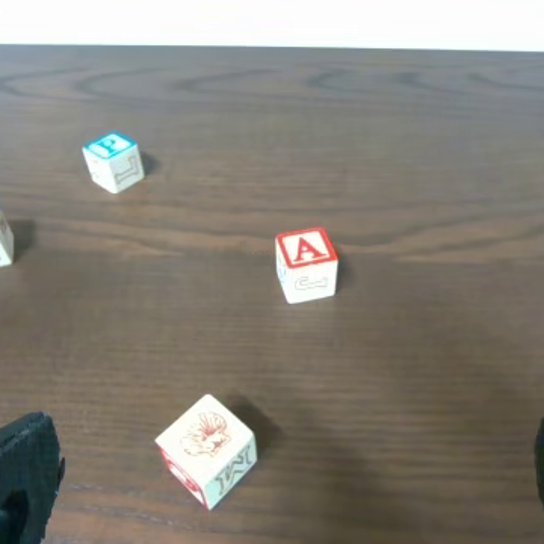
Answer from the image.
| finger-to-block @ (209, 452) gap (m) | 0.12 |
